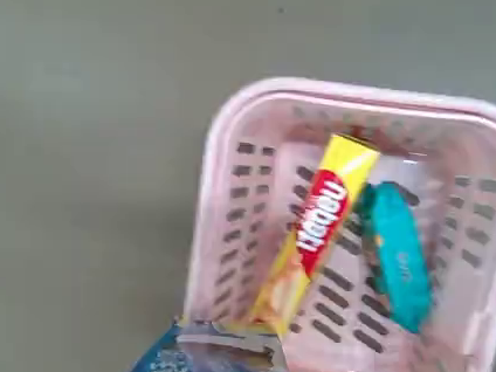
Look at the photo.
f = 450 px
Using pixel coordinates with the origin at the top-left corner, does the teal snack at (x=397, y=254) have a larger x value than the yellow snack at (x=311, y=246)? yes
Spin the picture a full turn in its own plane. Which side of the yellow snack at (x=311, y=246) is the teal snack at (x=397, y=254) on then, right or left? right
